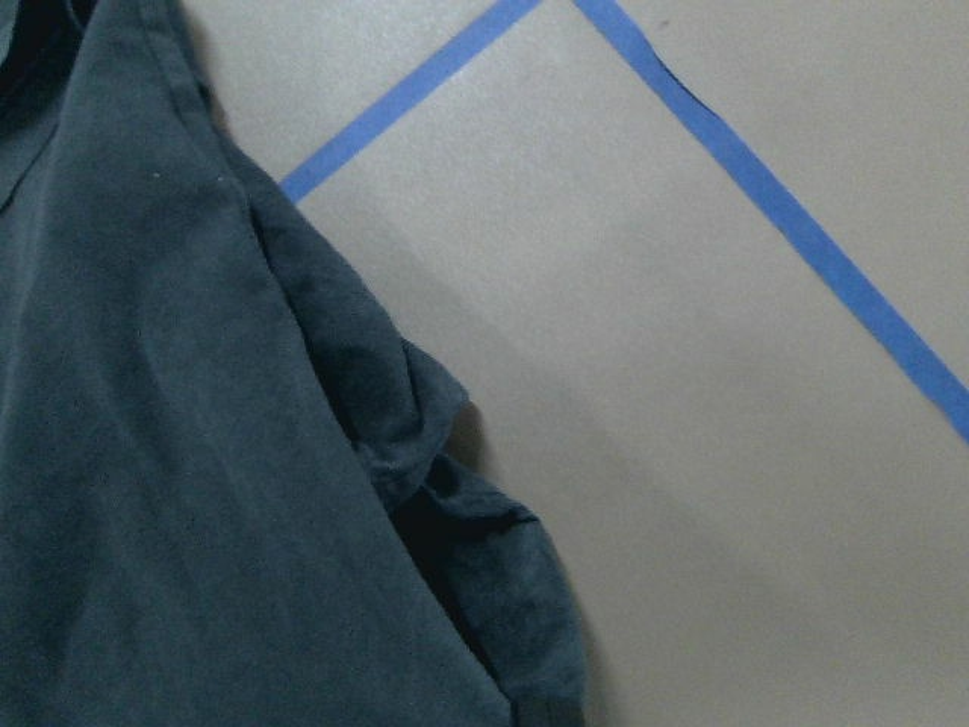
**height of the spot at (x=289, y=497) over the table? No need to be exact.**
Its height is 0.03 metres.

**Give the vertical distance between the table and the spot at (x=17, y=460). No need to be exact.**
Its height is 0.03 metres.

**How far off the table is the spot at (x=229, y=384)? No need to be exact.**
It's 0.03 metres up.

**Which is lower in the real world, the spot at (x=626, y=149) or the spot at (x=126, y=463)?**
The spot at (x=626, y=149) is lower.

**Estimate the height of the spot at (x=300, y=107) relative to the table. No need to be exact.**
Its height is 0.00 metres.

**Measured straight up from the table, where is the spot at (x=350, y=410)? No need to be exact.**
It's 0.02 metres up.

